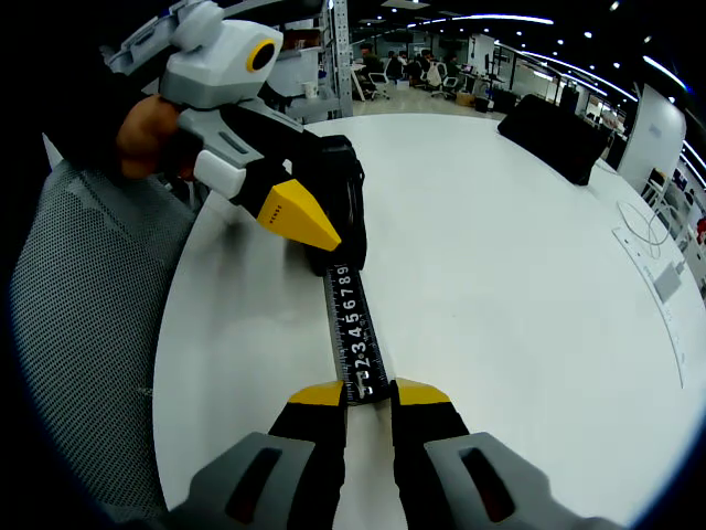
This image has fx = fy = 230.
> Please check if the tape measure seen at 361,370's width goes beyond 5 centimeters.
no
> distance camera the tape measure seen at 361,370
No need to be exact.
12 centimeters, roughly.
